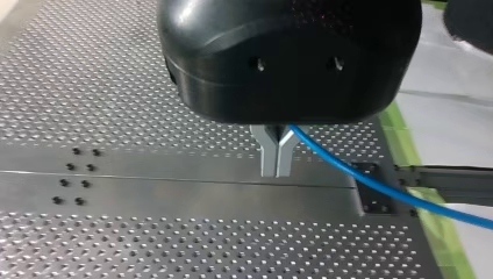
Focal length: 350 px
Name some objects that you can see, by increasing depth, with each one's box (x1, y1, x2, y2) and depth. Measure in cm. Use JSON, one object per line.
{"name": "green tape", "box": [408, 187, 476, 279], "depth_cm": 52.2}
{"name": "black metal bracket", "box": [352, 163, 395, 214], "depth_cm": 55.6}
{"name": "black metal bracket", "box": [396, 165, 493, 207], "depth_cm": 61.1}
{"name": "green tape", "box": [380, 102, 421, 166], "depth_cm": 64.7}

